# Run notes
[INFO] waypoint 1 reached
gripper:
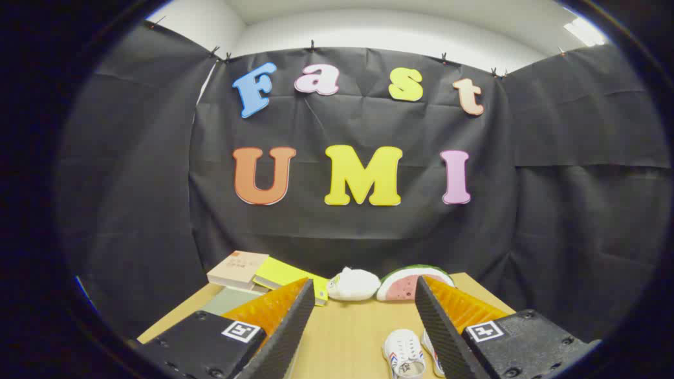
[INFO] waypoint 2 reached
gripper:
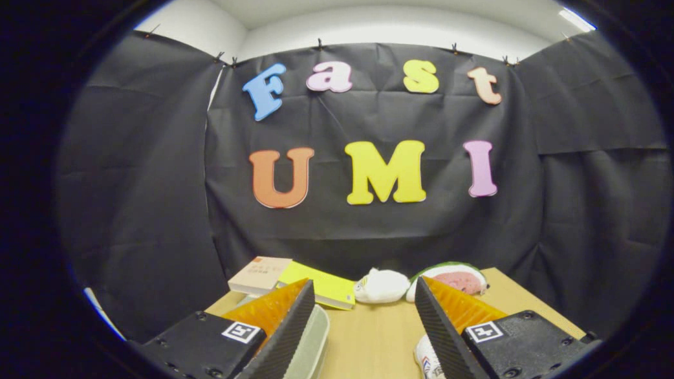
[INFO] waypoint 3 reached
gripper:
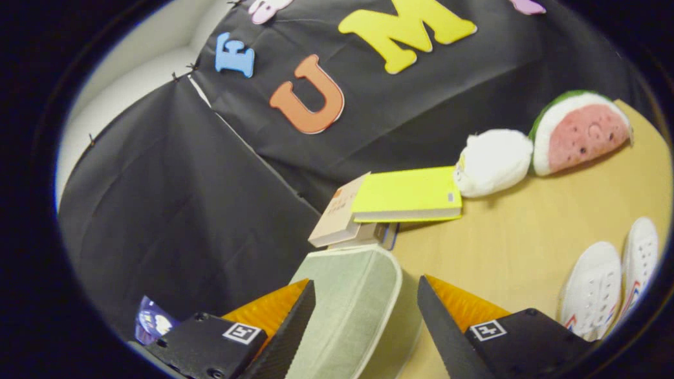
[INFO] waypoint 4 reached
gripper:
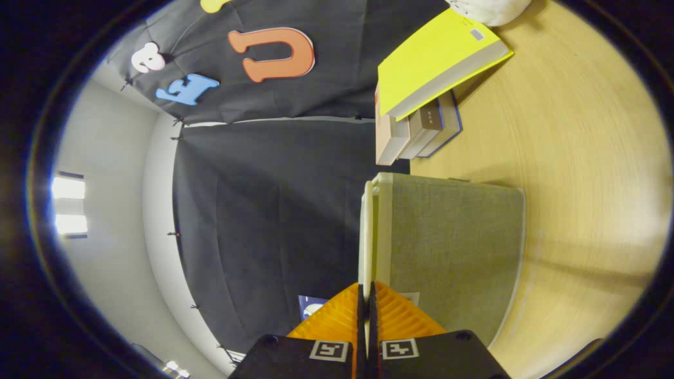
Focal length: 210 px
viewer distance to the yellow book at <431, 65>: 23.8 cm
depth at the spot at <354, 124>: 93.4 cm
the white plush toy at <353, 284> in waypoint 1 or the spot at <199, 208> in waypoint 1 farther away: the spot at <199, 208> in waypoint 1
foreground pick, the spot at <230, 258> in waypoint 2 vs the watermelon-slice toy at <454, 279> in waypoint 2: the watermelon-slice toy at <454, 279> in waypoint 2
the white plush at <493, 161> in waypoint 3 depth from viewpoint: 30.8 cm
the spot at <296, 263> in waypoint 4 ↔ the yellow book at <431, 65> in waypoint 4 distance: 97.8 cm
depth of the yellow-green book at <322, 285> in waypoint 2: 60.9 cm
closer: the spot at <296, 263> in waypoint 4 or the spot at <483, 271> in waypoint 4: the spot at <483, 271> in waypoint 4
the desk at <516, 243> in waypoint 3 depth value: 23.8 cm
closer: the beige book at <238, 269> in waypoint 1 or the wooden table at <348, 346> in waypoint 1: the wooden table
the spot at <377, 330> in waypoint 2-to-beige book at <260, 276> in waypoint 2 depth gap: 16.0 cm
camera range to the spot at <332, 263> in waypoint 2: 89.8 cm
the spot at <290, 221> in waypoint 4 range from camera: 94.7 cm
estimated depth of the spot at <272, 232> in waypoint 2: 92.8 cm
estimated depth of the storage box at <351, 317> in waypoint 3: 19.0 cm
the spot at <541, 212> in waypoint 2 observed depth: 66.7 cm
